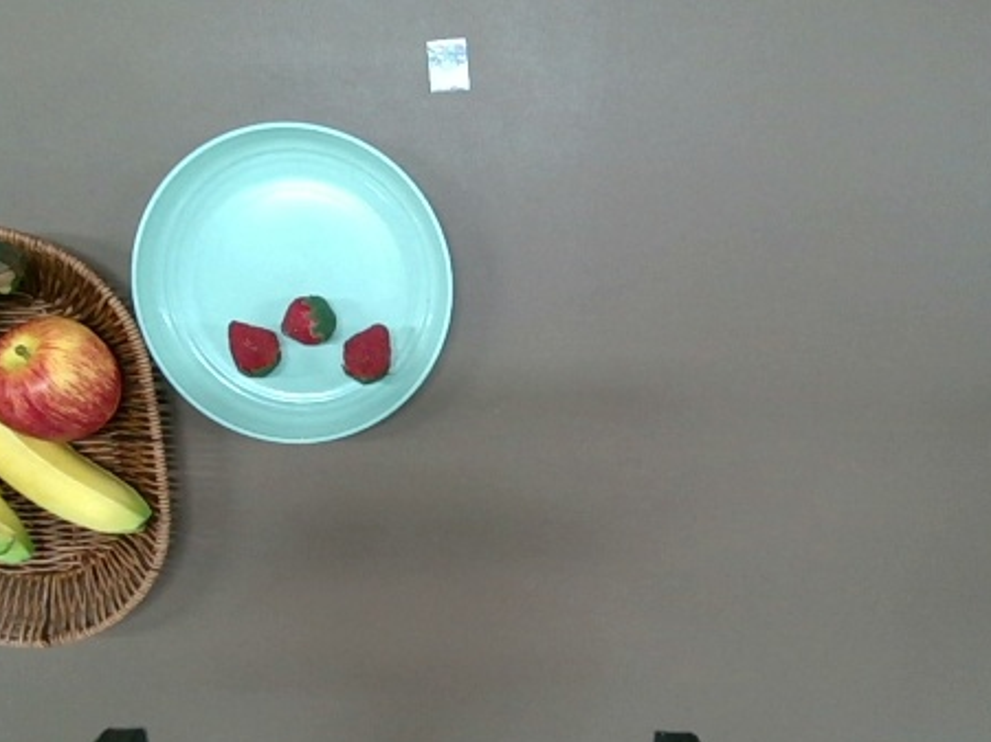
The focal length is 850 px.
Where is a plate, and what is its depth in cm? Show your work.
Position in the image: (275, 200)
Opposite edges: (130, 284), (453, 284)
Size in the image = 453 - 130 = 323 px
Physical size ≈ 20.1 cm
Distance = focal length · physical size / size in the image = 850 · 20.1 / 323 = 52.9 cm
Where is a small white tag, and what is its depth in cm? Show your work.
Position in the image: (447, 62)
Opposite edges: (448, 38), (448, 93)
Size in the image = 93 - 38 = 55 px
Physical size ≈ 3.2 cm
Distance = focal length · physical size / size in the image = 850 · 3.2 / 55 = 49.5 cm
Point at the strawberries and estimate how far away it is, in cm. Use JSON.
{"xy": [313, 339], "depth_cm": 53.2}
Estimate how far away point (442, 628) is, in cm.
61.8
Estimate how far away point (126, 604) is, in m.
0.575
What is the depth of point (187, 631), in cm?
61.5
